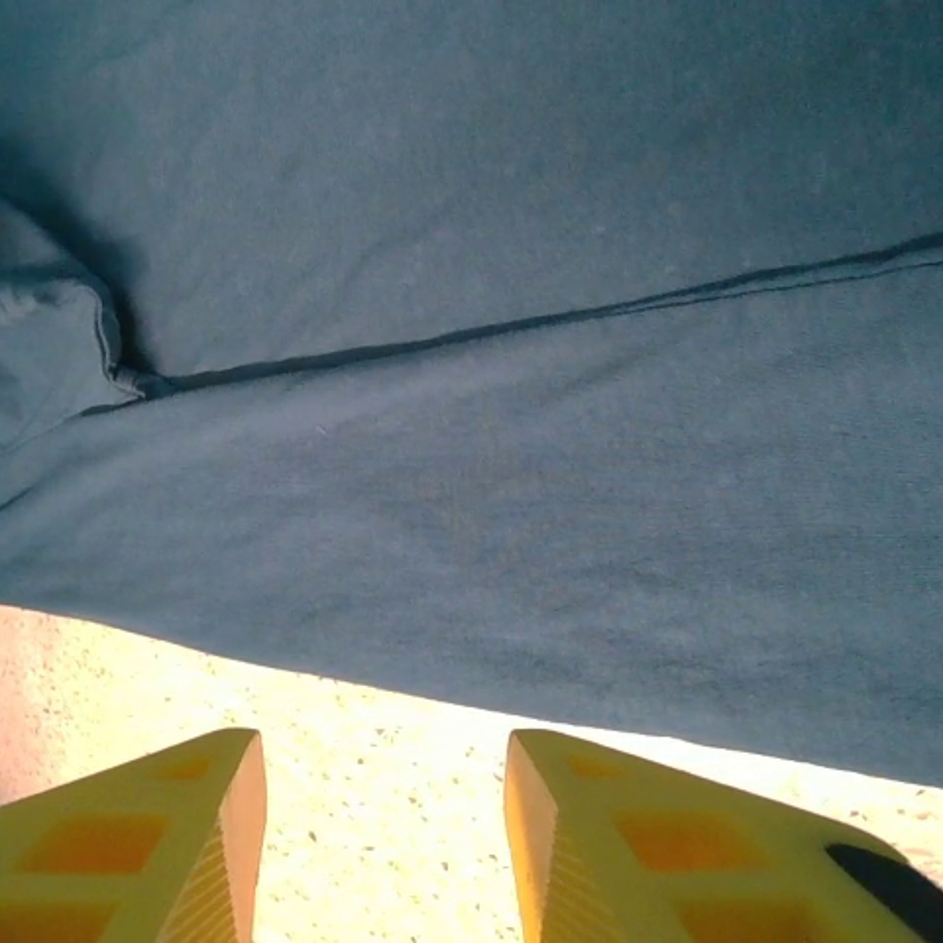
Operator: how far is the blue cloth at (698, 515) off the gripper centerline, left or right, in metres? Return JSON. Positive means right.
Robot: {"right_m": 0.079}
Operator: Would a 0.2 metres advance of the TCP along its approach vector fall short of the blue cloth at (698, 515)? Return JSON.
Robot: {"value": false}
